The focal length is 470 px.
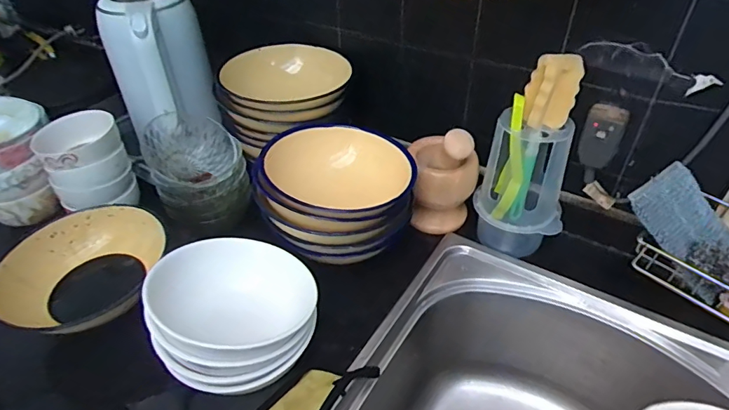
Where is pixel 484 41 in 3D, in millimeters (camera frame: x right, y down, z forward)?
(153, -209, 593)

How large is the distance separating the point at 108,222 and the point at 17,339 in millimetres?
165

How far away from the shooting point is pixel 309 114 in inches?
25.15

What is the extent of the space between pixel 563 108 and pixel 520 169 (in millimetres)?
85

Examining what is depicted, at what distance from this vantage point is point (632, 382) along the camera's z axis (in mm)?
619

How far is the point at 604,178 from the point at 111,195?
0.67m

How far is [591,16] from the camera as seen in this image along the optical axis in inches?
20.33

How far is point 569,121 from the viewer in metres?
0.55

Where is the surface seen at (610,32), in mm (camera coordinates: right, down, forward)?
(272, -190, 515)

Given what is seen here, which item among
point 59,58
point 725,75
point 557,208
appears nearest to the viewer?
point 725,75

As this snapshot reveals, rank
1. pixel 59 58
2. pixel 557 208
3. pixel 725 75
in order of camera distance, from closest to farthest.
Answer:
pixel 725 75 < pixel 557 208 < pixel 59 58

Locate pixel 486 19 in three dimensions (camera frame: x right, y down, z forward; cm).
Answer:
(15.0, -22.9, 57.3)

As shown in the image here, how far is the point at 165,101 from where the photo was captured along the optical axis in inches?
28.13

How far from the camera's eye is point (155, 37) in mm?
639

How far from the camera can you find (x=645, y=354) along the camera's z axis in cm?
60.8

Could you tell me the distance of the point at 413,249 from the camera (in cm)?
67.7

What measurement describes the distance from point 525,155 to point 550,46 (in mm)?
132

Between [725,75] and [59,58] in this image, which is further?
[59,58]

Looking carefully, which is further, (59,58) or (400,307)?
(59,58)

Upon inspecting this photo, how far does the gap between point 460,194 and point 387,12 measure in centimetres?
27.6

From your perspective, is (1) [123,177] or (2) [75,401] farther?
(1) [123,177]

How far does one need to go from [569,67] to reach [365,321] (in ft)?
1.38

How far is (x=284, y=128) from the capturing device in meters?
0.64
